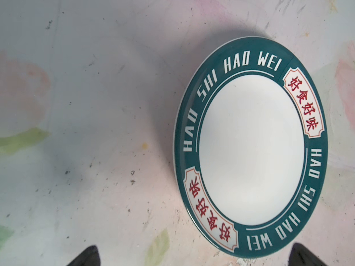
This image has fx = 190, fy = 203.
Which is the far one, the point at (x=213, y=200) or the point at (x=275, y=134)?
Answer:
The point at (x=275, y=134)
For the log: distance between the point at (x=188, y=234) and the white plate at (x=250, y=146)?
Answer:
~9.6 centimeters
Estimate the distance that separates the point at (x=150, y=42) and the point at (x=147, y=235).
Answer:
~14.0 centimeters
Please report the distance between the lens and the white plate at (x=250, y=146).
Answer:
~18.7 centimeters
